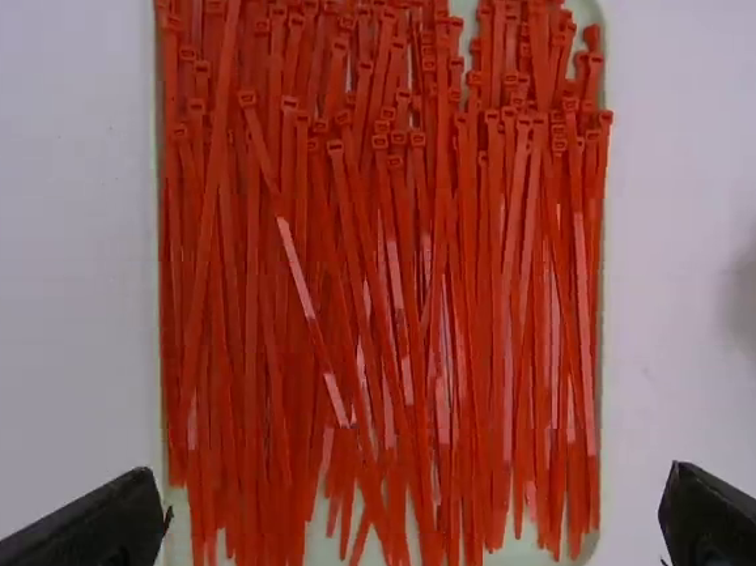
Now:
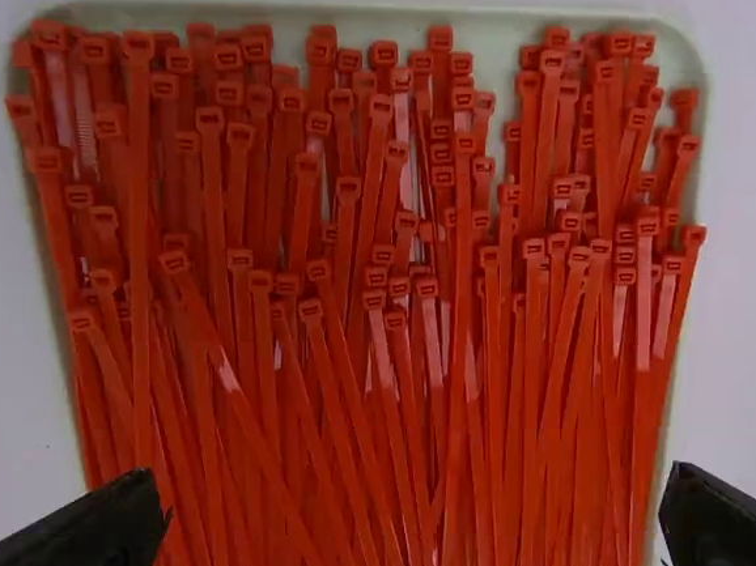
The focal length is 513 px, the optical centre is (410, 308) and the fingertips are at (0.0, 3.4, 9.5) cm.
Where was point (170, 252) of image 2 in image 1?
[244, 92]
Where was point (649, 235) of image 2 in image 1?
[573, 111]
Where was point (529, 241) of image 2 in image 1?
[488, 110]
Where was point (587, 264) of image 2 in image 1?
[530, 130]
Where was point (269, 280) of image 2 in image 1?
[309, 118]
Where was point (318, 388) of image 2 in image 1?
[337, 205]
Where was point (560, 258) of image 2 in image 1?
[511, 124]
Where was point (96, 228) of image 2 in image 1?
[195, 75]
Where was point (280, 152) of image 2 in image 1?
[321, 39]
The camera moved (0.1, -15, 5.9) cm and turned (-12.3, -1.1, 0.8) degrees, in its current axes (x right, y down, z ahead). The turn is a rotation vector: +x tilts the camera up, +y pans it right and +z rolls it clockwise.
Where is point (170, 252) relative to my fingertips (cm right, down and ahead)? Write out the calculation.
In image 1: (244, 92)
Lens distortion: small
With the camera's turn undone = (244, 92) rotated by (12.3, 1.1, -0.8) degrees = (231, -48)
Disparity in y = -48 - 252 = -300 px
Pixels from centre = -48 - 308 = -356 px
Depth = (focal length * move down - pixels from centre * move ahead) / disparity = (513 * (-15) - (-356) * 5.9) / (-300) = (-7695 - (-2100.4)) / (-300) = -5594.6 / (-300) = 18.6 cm
Right of the camera = (x - centre x) * depth / focal length = (170 - 410) * 18.6 / 513 = -8.7 cm
Down from the camera = (y - centre y) * depth / focal length = (252 - 308) * 18.6 / 513 = -2.0 cm
Offset = (right, down, depth) - fingertips = (-8.7, -2.0, 18.6) - (0.0, 3.4, 9.5) = (-8.7, -5.4, 9.1) cm
Is that point where the fingertips would close? no
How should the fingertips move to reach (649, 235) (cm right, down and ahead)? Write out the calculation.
In image 1: (573, 111)
Lens distortion: small
With the camera's turn undone = (573, 111) rotated by (12.3, 1.1, -0.8) degrees = (600, -34)
Disparity in y = -34 - 235 = -269 px
Pixels from centre = -34 - 308 = -342 px
Depth = (focal length * move down - pixels from centre * move ahead) / disparity = (513 * (-15) - (-342) * 5.9) / (-269) = (-7695 - (-2017.8)) / (-269) = -5677.2 / (-269) = 21.1 cm
Right of the camera = (x - centre x) * depth / focal length = (649 - 410) * 21.1 / 513 = 9.8 cm
Down from the camera = (y - centre y) * depth / focal length = (235 - 308) * 21.1 / 513 = -3.0 cm
Offset = (right, down, depth) - fingertips = (9.8, -3.0, 21.1) - (0.0, 3.4, 9.5) = (9.8, -6.4, 11.6) cm
Is that point where the fingertips would close? no
